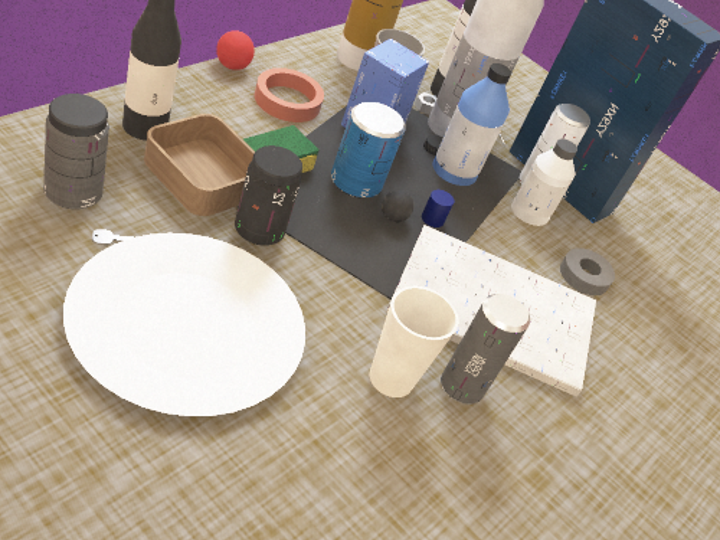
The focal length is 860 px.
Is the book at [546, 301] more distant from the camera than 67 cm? Yes.
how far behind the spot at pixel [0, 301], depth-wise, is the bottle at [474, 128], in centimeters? 30.4 cm more distance.
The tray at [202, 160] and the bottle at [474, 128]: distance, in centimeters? My estimate is 37.2 cm.
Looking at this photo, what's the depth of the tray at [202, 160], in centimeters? Its depth is about 112.5 cm.
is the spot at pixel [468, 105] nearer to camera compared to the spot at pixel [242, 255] No.
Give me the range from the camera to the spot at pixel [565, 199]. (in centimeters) Around 130.9 cm.
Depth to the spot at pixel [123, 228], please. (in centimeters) About 100.6 cm from the camera.
